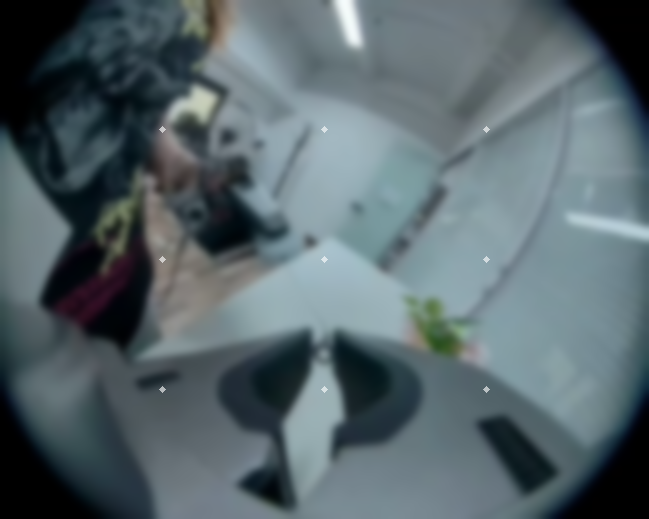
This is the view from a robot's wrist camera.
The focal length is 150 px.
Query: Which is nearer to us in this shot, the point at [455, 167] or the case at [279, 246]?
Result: the case at [279, 246]
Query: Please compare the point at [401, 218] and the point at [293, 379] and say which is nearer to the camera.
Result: the point at [293, 379]
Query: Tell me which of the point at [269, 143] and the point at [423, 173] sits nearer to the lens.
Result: the point at [423, 173]
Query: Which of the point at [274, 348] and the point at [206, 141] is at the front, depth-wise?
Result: the point at [274, 348]
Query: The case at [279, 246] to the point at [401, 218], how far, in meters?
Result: 2.34 metres
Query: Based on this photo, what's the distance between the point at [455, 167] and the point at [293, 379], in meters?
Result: 2.59 metres
